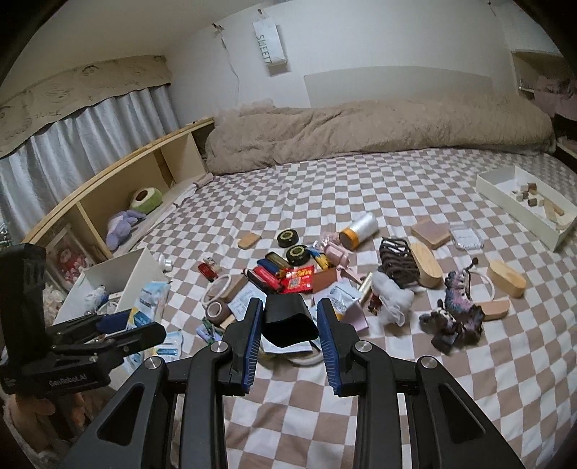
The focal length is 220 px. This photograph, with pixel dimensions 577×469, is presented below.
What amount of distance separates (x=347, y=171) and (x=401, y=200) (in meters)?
0.27

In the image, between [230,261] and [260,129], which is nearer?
[230,261]

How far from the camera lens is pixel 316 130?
35.60 inches

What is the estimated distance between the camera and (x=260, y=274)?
43.0 cm

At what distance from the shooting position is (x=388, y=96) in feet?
2.95

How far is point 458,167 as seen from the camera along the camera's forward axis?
58.4cm

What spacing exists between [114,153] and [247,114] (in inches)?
28.69

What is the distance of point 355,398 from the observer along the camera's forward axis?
216 millimetres

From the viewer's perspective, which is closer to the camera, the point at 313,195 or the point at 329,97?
the point at 313,195

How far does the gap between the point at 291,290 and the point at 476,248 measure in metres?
0.38

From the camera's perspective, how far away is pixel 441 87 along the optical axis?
2.481 ft

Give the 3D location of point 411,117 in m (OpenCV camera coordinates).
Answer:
(0.511, -0.556, 0.723)

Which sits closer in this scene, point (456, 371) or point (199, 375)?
point (199, 375)

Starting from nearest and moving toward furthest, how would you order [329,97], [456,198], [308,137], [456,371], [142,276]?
[456,371]
[142,276]
[456,198]
[308,137]
[329,97]

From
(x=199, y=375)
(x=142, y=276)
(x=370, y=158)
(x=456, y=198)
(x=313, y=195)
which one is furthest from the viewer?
(x=370, y=158)

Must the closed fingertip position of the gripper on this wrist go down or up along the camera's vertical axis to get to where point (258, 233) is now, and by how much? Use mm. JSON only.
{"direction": "up", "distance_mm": 78}

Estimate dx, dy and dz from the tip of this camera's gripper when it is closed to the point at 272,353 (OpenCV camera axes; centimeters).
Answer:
(-2.6, 10.5, 14.7)

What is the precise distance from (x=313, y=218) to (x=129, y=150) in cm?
107.4

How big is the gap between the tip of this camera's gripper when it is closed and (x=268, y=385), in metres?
0.20

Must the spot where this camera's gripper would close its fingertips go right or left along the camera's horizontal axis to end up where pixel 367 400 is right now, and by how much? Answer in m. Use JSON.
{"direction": "right", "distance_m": 0.021}

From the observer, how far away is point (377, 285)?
29.6 centimetres

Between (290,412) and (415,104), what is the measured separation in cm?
113.4

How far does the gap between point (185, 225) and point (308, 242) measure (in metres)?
0.46

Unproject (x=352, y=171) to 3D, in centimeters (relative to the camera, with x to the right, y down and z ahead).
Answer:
(21.7, -27.0, 72.8)

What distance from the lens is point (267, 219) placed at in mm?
627

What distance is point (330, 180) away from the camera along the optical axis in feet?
2.32

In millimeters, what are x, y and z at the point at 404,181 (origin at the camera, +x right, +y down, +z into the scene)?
(347, -204, 595)
